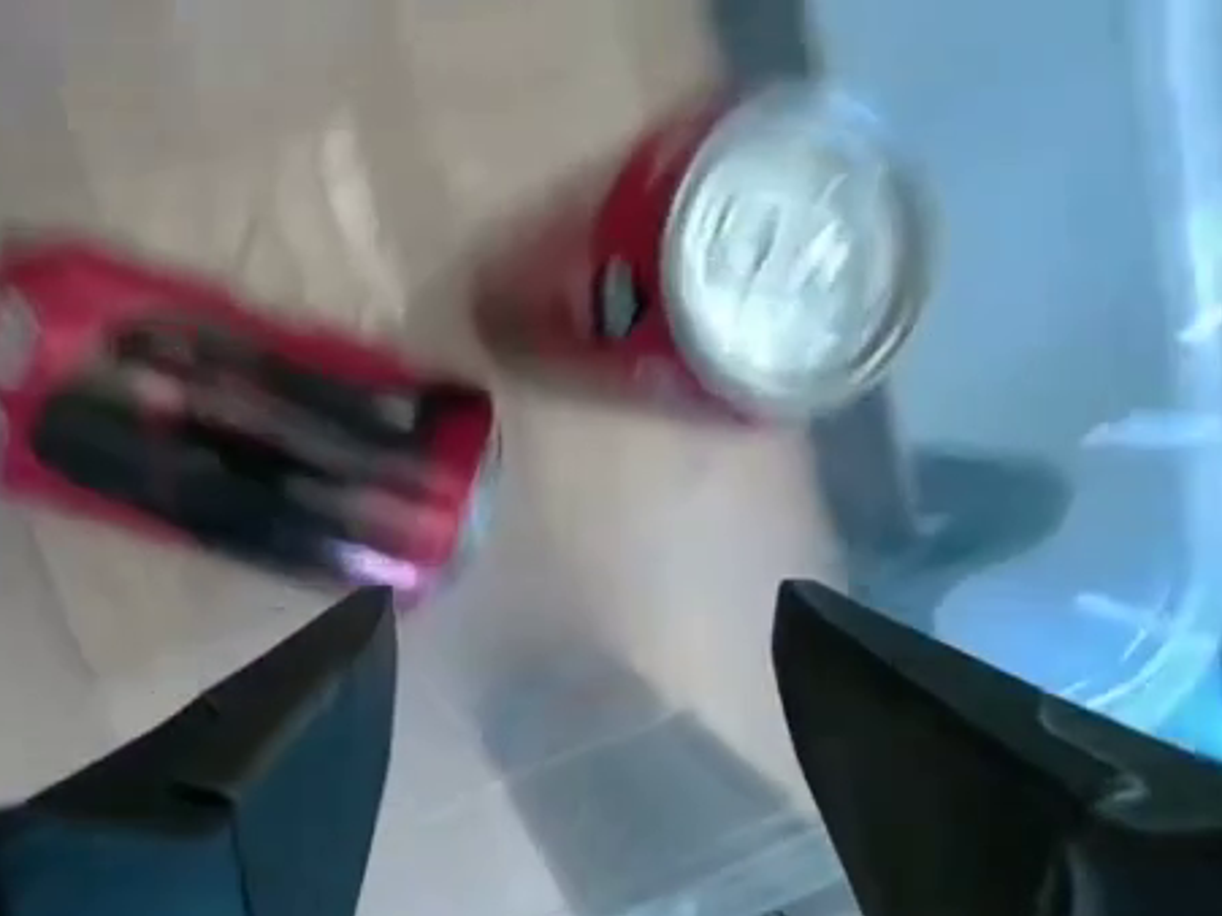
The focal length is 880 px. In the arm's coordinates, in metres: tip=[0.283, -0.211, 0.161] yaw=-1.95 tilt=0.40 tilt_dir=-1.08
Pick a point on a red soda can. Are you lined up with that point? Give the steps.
Red soda can: at (708, 283)
Where the gripper would land: (439, 548)
Error right in the picture ≈ 0.040 m
Error up in the picture ≈ 0.054 m
Picture right, in the arm's axes = (cos(yaw), sin(yaw)) = (cos(-1.95), sin(-1.95)) = (-0.370, -0.929)
Picture up, in the arm's axes = (-sin(yaw), cos(yaw)) = (0.929, -0.370)
Move = error right × picture right + error up × picture up = 0.040 × (-0.370, -0.929) + 0.054 × (0.929, -0.370) = (0.035, -0.057) m
New position = tip + move = (0.283, -0.211) + (0.035, -0.057) = (0.318, -0.268) m
Distance to move = √(0.035² + (-0.057)²) = 0.067 m
Lined up (within 0.02 m)? 0.067 ≥ 0.02, so no
